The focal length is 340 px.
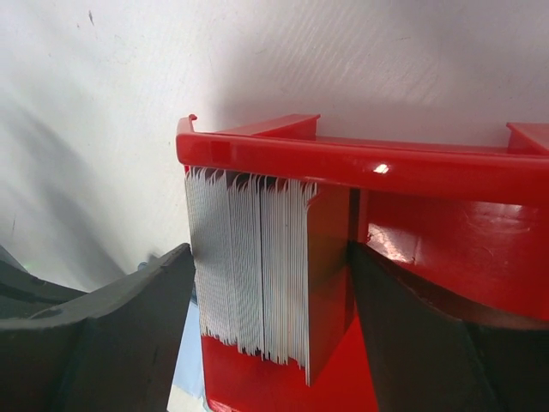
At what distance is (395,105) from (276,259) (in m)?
0.086

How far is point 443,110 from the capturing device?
0.138 meters

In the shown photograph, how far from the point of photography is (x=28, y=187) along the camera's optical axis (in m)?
0.292

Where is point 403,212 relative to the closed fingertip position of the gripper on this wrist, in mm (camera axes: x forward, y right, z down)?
(14, 64, -17)

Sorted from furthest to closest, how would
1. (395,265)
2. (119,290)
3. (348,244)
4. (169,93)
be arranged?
1. (169,93)
2. (348,244)
3. (395,265)
4. (119,290)

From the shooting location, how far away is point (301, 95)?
162mm

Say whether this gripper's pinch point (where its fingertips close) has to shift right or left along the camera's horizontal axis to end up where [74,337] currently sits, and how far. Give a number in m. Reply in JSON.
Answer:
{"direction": "left", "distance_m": 0.036}

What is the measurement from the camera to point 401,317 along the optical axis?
9.1 cm

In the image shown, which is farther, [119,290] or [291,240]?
[291,240]

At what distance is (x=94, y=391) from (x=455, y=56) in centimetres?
15.9

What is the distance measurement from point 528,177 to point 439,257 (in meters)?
0.095

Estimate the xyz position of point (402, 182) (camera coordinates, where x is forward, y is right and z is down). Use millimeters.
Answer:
(87, 33, -7)

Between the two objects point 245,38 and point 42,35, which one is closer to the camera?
point 245,38

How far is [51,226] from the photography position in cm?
29.7

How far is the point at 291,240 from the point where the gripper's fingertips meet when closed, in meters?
0.035

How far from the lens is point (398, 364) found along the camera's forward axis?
94mm

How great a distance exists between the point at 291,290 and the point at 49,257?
11.70 inches

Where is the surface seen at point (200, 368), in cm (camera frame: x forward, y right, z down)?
(26.7, -6.0, 12.7)

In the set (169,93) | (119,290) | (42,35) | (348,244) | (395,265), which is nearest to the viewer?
(119,290)

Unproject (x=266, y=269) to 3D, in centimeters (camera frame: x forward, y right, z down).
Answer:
(12.3, -0.3, 2.1)

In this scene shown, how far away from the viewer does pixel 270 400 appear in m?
0.146

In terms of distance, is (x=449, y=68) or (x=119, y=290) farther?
(x=449, y=68)

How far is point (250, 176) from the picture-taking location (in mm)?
113

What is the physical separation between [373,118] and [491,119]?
0.152 ft

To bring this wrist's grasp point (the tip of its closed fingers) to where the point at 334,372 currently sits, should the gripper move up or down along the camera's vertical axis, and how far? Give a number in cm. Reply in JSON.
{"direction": "down", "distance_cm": 5.9}

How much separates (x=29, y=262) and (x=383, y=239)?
1.147ft

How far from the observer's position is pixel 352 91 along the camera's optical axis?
0.151 m
